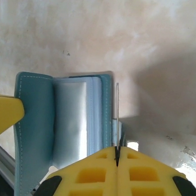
The black card at 117,110 or the opened card holder at 36,115: which one is nearer the fingertips?
the black card
